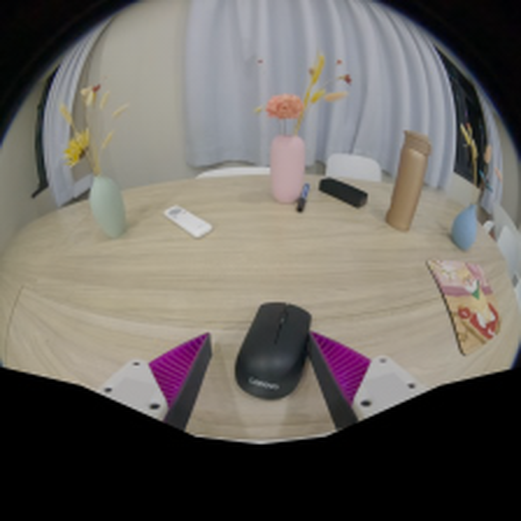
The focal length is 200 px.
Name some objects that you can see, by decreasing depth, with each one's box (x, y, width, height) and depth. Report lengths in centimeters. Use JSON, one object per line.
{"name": "white chair", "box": [326, 154, 55, 27], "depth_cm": 86.7}
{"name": "white remote control", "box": [165, 207, 47, 30], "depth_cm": 35.6}
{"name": "pink vase", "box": [270, 135, 35, 67], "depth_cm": 34.6}
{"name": "light green vase", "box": [88, 174, 38, 63], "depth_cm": 29.0}
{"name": "artificial flower", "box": [265, 93, 40, 26], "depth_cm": 26.4}
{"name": "brown bottle", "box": [386, 130, 44, 100], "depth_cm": 25.0}
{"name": "black computer mouse", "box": [235, 302, 77, 98], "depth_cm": 13.9}

